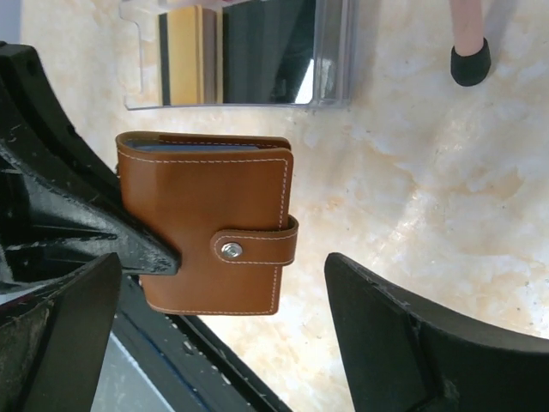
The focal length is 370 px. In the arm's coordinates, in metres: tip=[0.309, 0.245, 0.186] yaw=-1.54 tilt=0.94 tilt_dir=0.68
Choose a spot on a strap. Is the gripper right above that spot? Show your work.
Strap: pixel (259, 247)
Where the gripper would land: (263, 245)
Gap right in the image: about -0.002 m
Gap up in the image: about -0.001 m
Image right, in the arm's axes = (cos(yaw), sin(yaw)) = (cos(-1.54), sin(-1.54)) = (0.031, -1.000)
Image up, in the arm's axes = (-sin(yaw), cos(yaw)) = (1.000, 0.031)
Move = gap right * image right + gap up * image up = -0.002 * (0.031, -1.000) + (-0.001) * (1.000, 0.031) = (-0.001, 0.002) m
Target = tip + move = (0.309, 0.245) + (-0.001, 0.002) = (0.308, 0.247) m
Distance to move = sqrt((-0.001)^2 + 0.002^2) = 0.002 m
Lined up (within 0.02 m)? 0.002 < 0.02, so yes
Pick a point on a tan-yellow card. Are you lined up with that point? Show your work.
Tan-yellow card: pixel (190, 51)
Where the gripper would land: (263, 245)
Gap right in the image: about -0.156 m
Gap up in the image: about 0.128 m
Image right, in the arm's axes = (cos(yaw), sin(yaw)) = (cos(-1.54), sin(-1.54)) = (0.031, -1.000)
Image up, in the arm's axes = (-sin(yaw), cos(yaw)) = (1.000, 0.031)
Move = gap right * image right + gap up * image up = -0.156 * (0.031, -1.000) + 0.128 * (1.000, 0.031) = (0.123, 0.160) m
Target = tip + move = (0.309, 0.245) + (0.123, 0.160) = (0.432, 0.405) m
Distance to move = sqrt(0.123^2 + 0.160^2) = 0.202 m
Lined up (within 0.02 m)? 0.202 >= 0.02, so no
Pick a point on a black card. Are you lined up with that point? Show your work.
Black card: pixel (268, 47)
Where the gripper would land: (263, 245)
Gap right in the image: about -0.074 m
Gap up in the image: about 0.119 m
Image right, in the arm's axes = (cos(yaw), sin(yaw)) = (cos(-1.54), sin(-1.54)) = (0.031, -1.000)
Image up, in the arm's axes = (-sin(yaw), cos(yaw)) = (1.000, 0.031)
Move = gap right * image right + gap up * image up = -0.074 * (0.031, -1.000) + 0.119 * (1.000, 0.031) = (0.117, 0.078) m
Target = tip + move = (0.309, 0.245) + (0.117, 0.078) = (0.426, 0.323) m
Distance to move = sqrt(0.117^2 + 0.078^2) = 0.141 m
Lined up (within 0.02 m)? 0.141 >= 0.02, so no
